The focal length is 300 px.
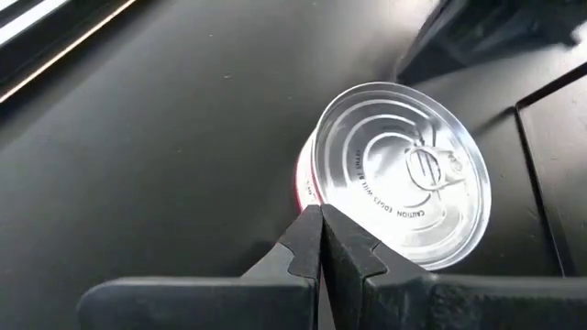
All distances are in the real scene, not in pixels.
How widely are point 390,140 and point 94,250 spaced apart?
128 mm

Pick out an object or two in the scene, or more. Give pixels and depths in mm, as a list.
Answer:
- red-labelled tin (398, 174): 122 mm

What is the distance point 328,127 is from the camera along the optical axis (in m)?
0.12

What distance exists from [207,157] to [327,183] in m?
0.06

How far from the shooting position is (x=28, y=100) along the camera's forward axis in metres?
0.13

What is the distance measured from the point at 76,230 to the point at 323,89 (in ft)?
0.45

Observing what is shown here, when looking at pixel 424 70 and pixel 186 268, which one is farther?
pixel 424 70

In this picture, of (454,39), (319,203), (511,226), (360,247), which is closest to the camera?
(360,247)

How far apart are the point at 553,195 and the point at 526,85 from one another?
0.284 ft

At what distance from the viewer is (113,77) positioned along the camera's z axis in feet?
0.47

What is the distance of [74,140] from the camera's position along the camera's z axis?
128 millimetres

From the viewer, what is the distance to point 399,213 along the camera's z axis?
11.5cm

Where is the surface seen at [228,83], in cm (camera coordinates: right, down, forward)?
(-3.5, -4.4, 15.7)

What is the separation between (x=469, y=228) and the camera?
116 mm

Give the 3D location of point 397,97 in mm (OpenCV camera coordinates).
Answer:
(46, -31, 133)

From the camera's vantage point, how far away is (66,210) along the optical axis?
0.12m

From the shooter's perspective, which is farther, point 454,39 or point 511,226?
point 511,226

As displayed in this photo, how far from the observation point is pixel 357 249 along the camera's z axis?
2.71 inches
